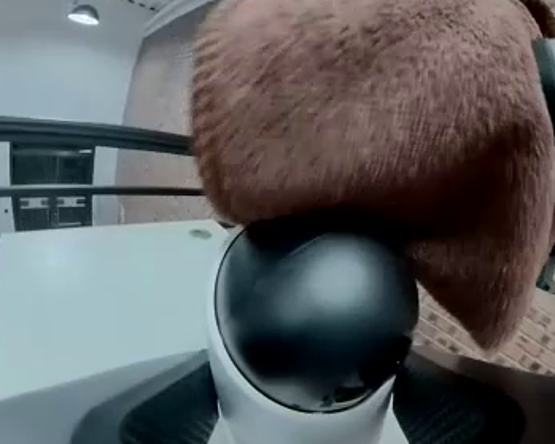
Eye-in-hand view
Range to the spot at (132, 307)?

around 38.5 centimetres

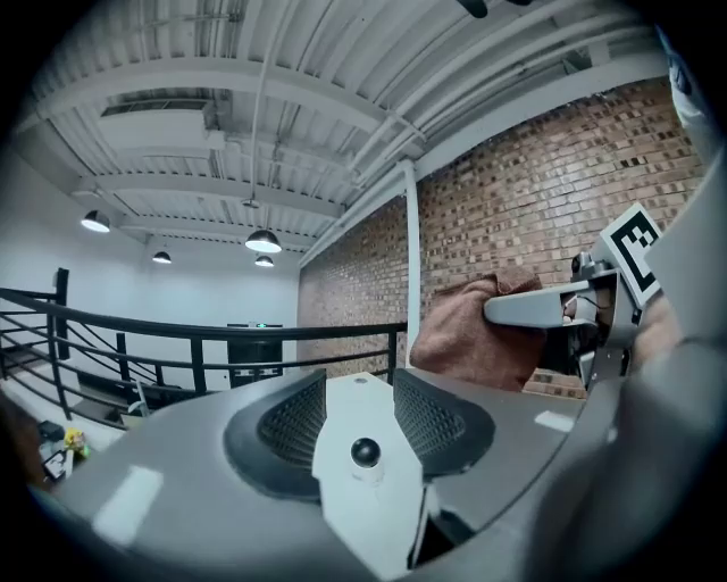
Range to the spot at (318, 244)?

around 381.2 centimetres

